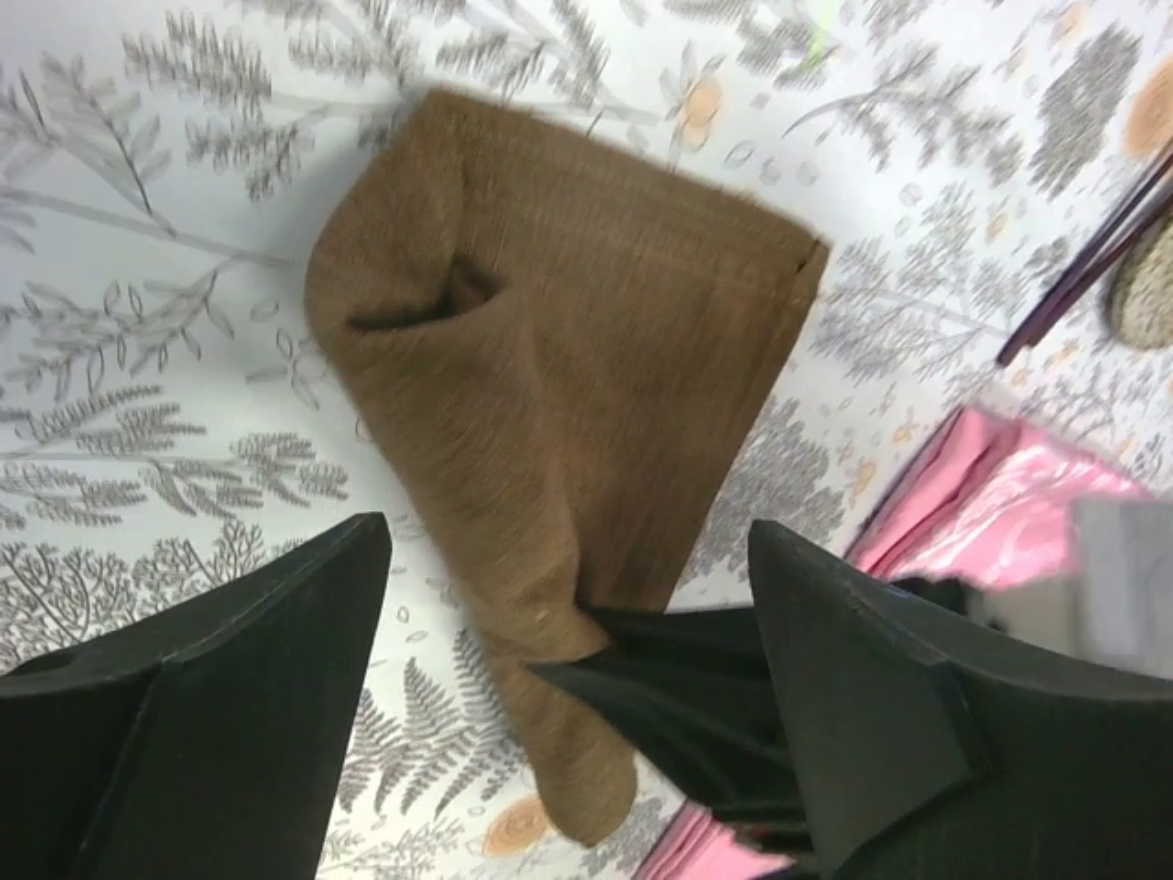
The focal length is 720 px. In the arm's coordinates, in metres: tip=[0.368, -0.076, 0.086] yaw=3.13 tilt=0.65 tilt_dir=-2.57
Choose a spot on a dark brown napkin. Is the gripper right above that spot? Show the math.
Dark brown napkin: pixel (556, 321)
Going straight down, the gripper lands at: (491, 459)
Offset right in the picture: about 0.036 m
Offset up in the picture: about 0.018 m
Picture right, in the arm's axes = (cos(yaw), sin(yaw)) = (cos(3.13), sin(3.13)) = (-1.000, 0.012)
Picture up, in the arm's axes = (-sin(yaw), cos(yaw)) = (-0.012, -1.000)
Move = offset right * picture right + offset up * picture up = 0.036 * (-1.000, 0.012) + 0.018 * (-0.012, -1.000) = (-0.036, -0.018) m
New position = tip + move = (0.368, -0.076) + (-0.036, -0.018) = (0.332, -0.094) m
Length of the move = sqrt((-0.036)^2 + (-0.018)^2) = 0.040 m
Lined up (within 0.02 m)? 0.040 >= 0.02, so no
